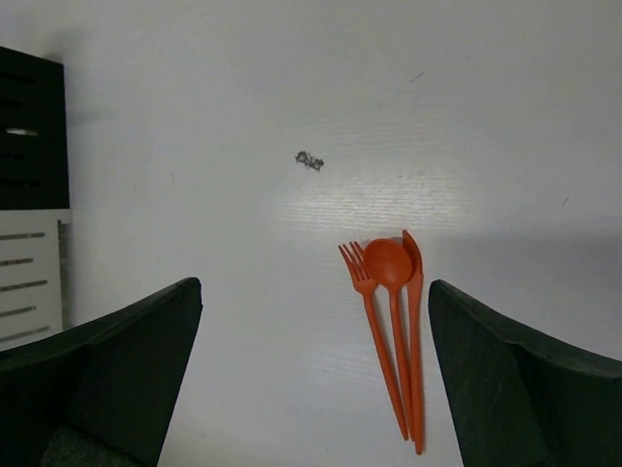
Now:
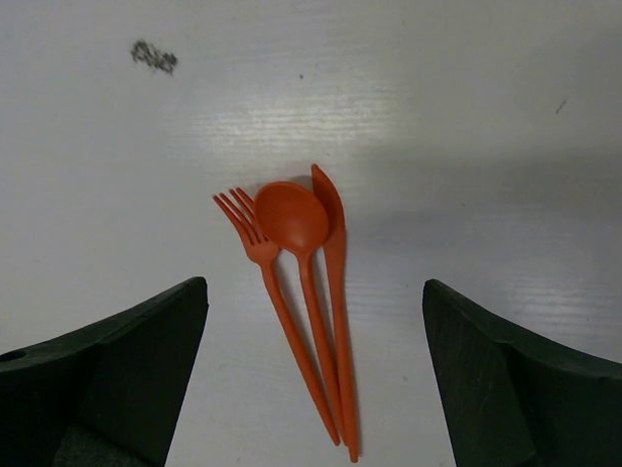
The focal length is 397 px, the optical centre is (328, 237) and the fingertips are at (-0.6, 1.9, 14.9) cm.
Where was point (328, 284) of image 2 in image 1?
[408, 312]
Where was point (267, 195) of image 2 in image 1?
[372, 246]
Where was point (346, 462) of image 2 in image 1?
[412, 454]
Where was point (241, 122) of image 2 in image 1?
[359, 201]
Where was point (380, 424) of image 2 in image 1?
[440, 424]
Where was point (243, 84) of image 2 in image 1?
[363, 179]
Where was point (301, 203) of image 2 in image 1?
[394, 252]
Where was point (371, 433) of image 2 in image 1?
[433, 431]
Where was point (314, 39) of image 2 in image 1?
[410, 155]
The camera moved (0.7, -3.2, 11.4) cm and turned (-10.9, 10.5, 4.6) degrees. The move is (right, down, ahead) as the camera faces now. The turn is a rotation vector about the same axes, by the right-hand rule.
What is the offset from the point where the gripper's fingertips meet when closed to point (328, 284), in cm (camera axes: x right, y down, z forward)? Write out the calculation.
In image 1: (408, 312)
Lens distortion: small
Corrected for the turn = (408, 312) rotated by (10.9, -10.5, -4.6) degrees = (336, 231)
Parallax in y = 231 - 284 = -53 px
Pixels from centre = 231 - 237 = -6 px
Depth = (focal length * move down - pixels from centre * move ahead) / parallax = (397 * (-3.2) - (-6) * 11.4) / (-53) = (-1270.4 - (-68.4)) / (-53) = -1202 / (-53) = 22.7 cm
Right of the camera = (x - centre x) * depth / focal length = (328 - 328) * 22.7 / 397 = 0.0 cm
Down from the camera = (y - centre y) * depth / focal length = (284 - 237) * 22.7 / 397 = 2.7 cm
Offset = (right, down, depth) - fingertips = (0.0, 2.7, 22.7) - (-0.6, 1.9, 14.9) = (0.6, 0.8, 7.8) cm
If I closed now, would that point be between the fingertips? no
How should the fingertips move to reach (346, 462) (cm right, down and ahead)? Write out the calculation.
In image 1: (412, 454)
Lens distortion: small
Corrected for the turn = (412, 454) rotated by (10.9, -10.5, -4.6) degrees = (347, 357)
Parallax in y = 357 - 462 = -105 px
Pixels from centre = 357 - 237 = 120 px
Depth = (focal length * move down - pixels from centre * move ahead) / parallax = (397 * (-3.2) - 120 * 11.4) / (-105) = (-1270.4 - 1368) / (-105) = -2638.4 / (-105) = 25.1 cm
Right of the camera: about 1.1 cm
Down from the camera: about 14.4 cm
Offset = (right, down, depth) - fingertips = (1.1, 14.4, 25.1) - (-0.6, 1.9, 14.9) = (1.7, 12.5, 10.2) cm
If I closed now, would that point be between the fingertips? no
